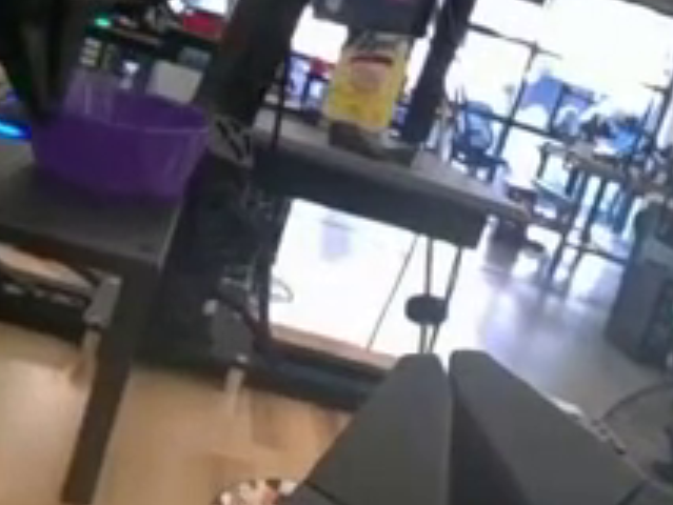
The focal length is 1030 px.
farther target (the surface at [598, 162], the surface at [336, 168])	The surface at [598, 162]
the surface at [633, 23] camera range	14.7 ft
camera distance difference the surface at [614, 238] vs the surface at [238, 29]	11.7 ft
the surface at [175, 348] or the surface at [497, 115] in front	The surface at [175, 348]
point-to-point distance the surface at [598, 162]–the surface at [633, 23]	2.2 ft
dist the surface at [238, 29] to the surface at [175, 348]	0.8 ft
